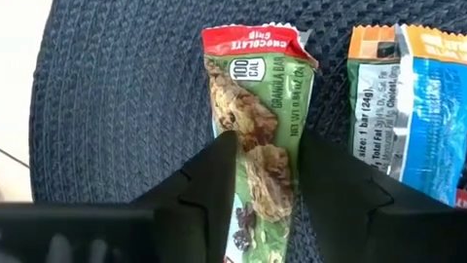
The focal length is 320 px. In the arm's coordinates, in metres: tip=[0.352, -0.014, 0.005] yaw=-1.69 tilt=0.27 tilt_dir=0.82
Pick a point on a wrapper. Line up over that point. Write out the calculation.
Wrapper: at (261, 66)
Spot straight below the gripper: (269, 145)
Offset right in the picture ≈ -0.001 m
Offset up in the picture ≈ 0.028 m
Picture right, in the arm's axes = (cos(yaw), sin(yaw)) = (cos(-1.69), sin(-1.69)) = (-0.119, -0.993)
Picture up, in the arm's axes = (-sin(yaw), cos(yaw)) = (0.993, -0.119)
Move = offset right · picture right + offset up · picture up = -0.001 · (-0.119, -0.993) + 0.028 · (0.993, -0.119) = (0.028, -0.002) m
Target = tip + move = (0.352, -0.014) + (0.028, -0.002) = (0.380, -0.016) m
Distance to move = √(0.028² + (-0.002)²) = 0.028 m
Lined up already (within 0.02 m)? 0.028 ≥ 0.02, so no
